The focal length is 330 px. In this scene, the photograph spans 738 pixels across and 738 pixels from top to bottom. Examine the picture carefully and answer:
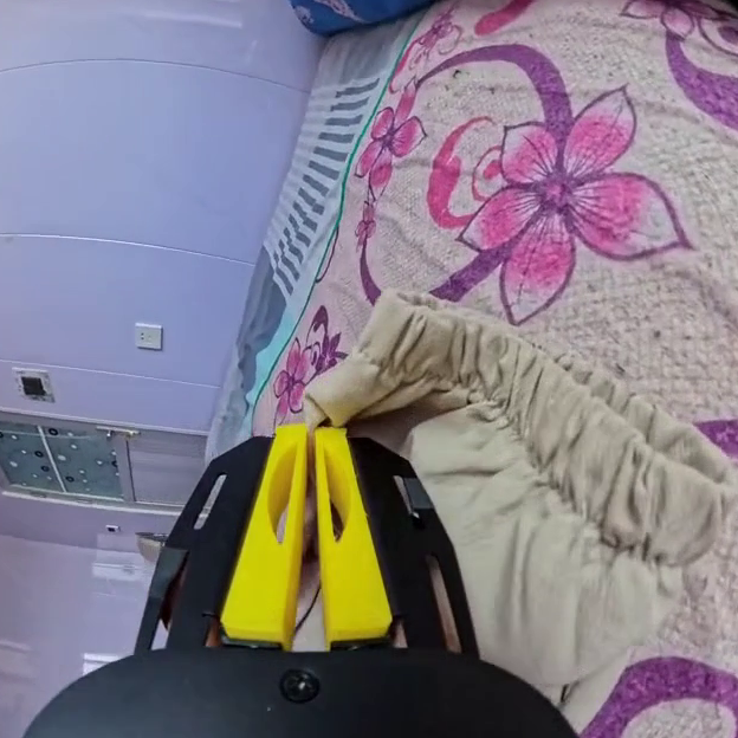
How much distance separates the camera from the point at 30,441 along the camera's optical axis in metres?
0.97

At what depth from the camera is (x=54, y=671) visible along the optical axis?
0.85 m

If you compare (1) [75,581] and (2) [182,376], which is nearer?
(2) [182,376]

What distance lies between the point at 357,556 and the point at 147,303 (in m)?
1.04

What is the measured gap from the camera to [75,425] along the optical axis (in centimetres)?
101.6

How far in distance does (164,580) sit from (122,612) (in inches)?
103.75

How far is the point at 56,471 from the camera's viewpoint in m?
1.14

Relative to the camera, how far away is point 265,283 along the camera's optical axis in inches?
27.90

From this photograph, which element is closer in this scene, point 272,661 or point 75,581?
point 272,661

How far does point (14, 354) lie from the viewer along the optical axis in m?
0.73

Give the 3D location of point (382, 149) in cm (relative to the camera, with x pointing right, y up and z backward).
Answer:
(2.1, 21.1, -29.2)

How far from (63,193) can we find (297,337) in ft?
2.62

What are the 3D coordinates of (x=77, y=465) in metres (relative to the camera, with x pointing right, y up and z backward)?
(-1.405, -0.416, -1.160)

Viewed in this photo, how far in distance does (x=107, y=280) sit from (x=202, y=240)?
12.27 inches

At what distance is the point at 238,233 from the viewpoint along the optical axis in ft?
2.69

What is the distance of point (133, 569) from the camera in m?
1.70

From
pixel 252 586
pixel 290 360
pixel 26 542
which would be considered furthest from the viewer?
pixel 26 542

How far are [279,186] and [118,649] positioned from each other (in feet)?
8.82

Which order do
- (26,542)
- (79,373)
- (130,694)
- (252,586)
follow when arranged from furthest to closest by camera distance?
(26,542) > (79,373) > (252,586) > (130,694)

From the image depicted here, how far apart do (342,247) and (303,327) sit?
124mm

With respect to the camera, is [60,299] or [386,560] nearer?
[386,560]

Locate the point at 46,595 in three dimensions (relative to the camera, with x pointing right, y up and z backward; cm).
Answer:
(-218.9, -148.4, -119.6)

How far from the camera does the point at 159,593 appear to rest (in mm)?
50
